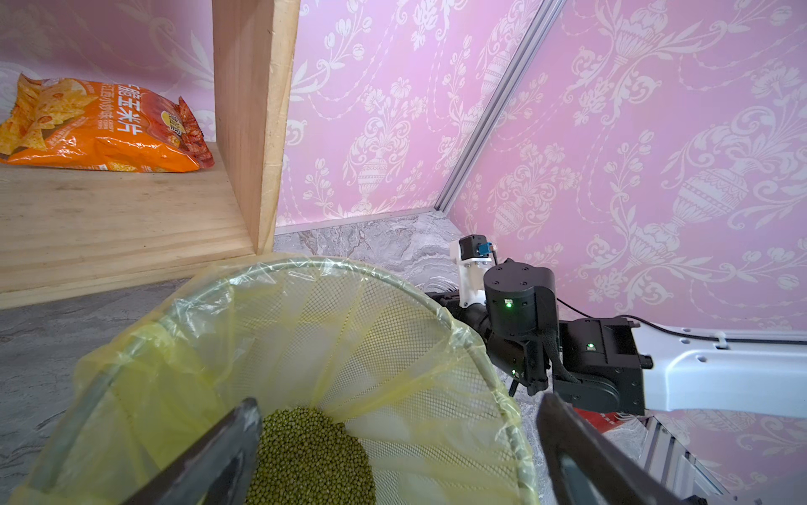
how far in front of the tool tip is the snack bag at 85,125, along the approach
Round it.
Approx. 20 centimetres
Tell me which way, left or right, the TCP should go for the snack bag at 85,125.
Left
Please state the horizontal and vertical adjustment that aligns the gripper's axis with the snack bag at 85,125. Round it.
Left: 28 centimetres; up: 7 centimetres
